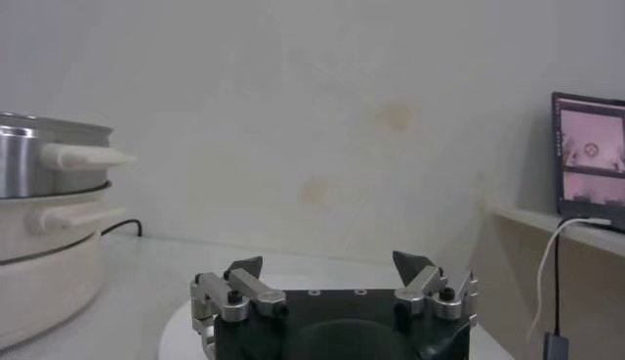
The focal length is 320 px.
30 cm: is the spot at (416, 24) farther than that from the camera? Answer yes or no.
yes
Estimate depth: the spot at (108, 339).
34.4 cm
distance the spot at (362, 241) and the spot at (162, 317)
43.3 cm
which one closer to camera, the spot at (162, 317) or the spot at (343, 78)?
the spot at (162, 317)
Next, the distance between the spot at (324, 222) and the spot at (416, 24).
46.3 cm
